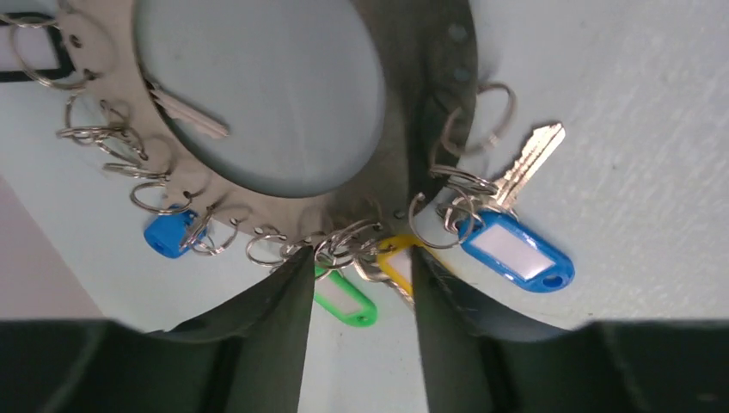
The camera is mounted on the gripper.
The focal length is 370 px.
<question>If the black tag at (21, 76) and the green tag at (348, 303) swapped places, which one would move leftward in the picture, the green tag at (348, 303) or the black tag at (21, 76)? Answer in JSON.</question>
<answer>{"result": "the green tag"}</answer>
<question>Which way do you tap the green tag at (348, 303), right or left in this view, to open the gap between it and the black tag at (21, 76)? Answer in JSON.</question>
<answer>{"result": "right"}</answer>
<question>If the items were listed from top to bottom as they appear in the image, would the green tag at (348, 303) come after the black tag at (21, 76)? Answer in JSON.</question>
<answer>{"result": "yes"}</answer>
